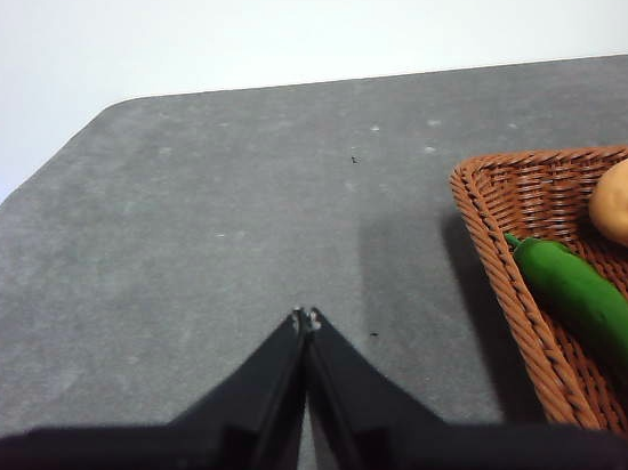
Say the depth of the point at <618, 26>. Give it in centimeters. Digits only. 71.3
How far into the scene is the point at <327, 257>, counting from the camera? Give it in centimeters. Digits only. 38.1
Which is further into the scene, the point at <218, 122> or the point at <554, 282>? point at <218, 122>
Report the depth value at the point at <90, 233>. Give it in centimeters. Digits only. 44.0
At what distance from the camera does the point at <40, 404> appear? Give it in centimeters. Digits only. 28.7
Quick one: depth of the point at <566, 416>? Give it in centimeters. Digits only. 18.2
Measure the straight-line distance from the point at <90, 233> to the point at <327, 257>. Give it in centimeters. Digits only. 20.9
